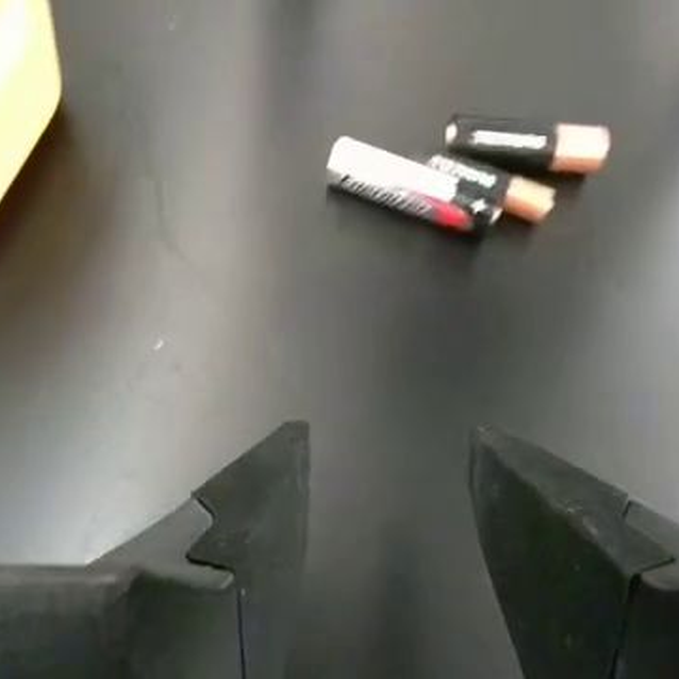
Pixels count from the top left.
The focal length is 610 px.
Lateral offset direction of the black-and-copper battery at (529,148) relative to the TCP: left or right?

Right.

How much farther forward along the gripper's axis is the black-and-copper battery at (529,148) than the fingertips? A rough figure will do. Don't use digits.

Eleven centimetres.

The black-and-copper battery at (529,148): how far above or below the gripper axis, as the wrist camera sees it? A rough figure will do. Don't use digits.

Up by five centimetres.

